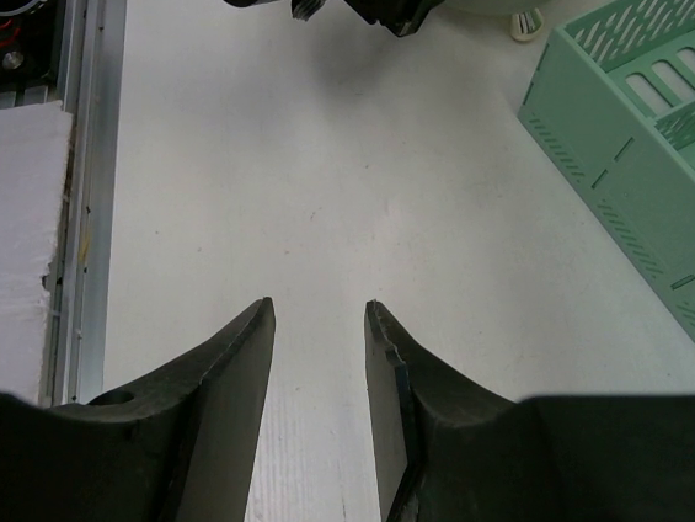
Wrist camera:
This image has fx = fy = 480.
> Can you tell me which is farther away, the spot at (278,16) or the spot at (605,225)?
spot at (278,16)
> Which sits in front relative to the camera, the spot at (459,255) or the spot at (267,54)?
spot at (459,255)
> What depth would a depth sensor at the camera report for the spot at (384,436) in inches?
3.7
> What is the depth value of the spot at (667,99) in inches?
14.3
